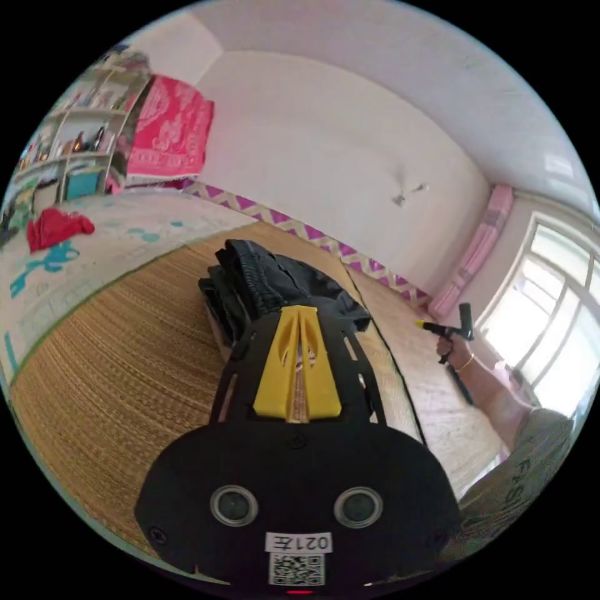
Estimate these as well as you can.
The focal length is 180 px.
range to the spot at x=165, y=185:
129.3 cm.
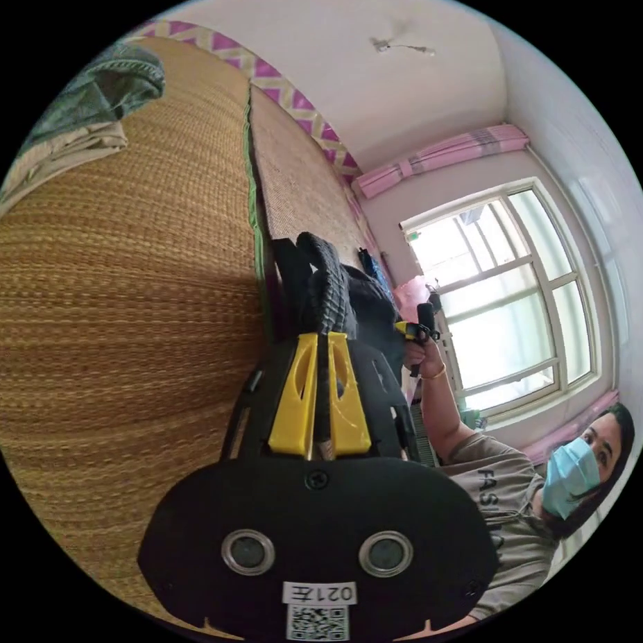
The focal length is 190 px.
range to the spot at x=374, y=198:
214.7 cm.
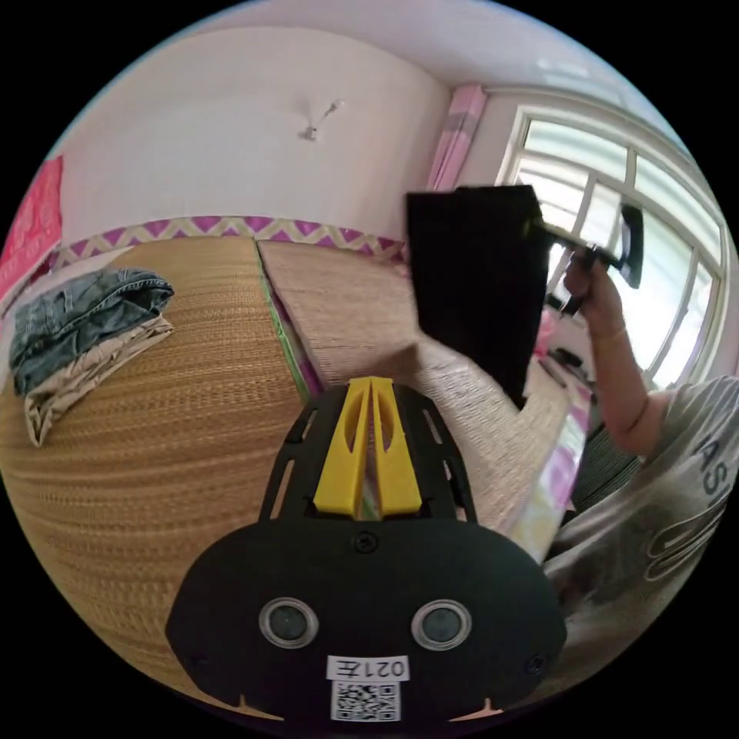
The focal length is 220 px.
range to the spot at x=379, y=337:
67.9 cm.
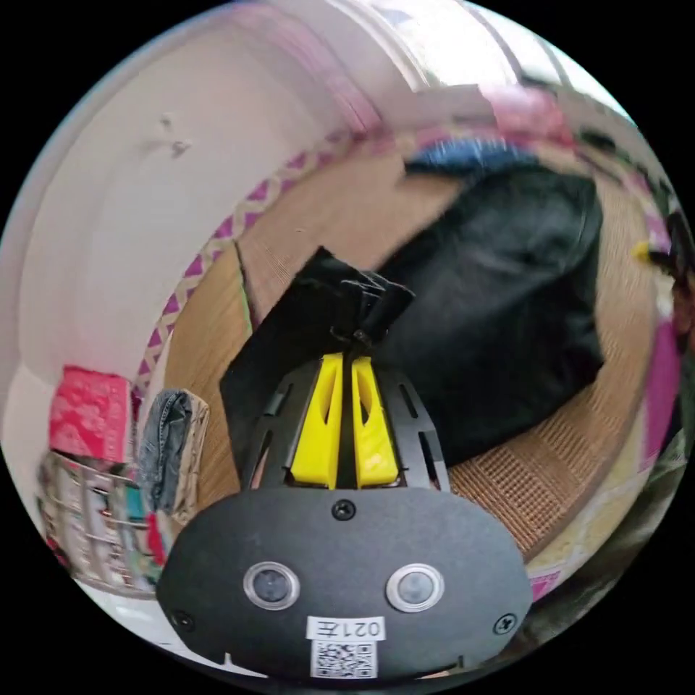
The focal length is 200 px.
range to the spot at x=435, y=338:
29.5 cm.
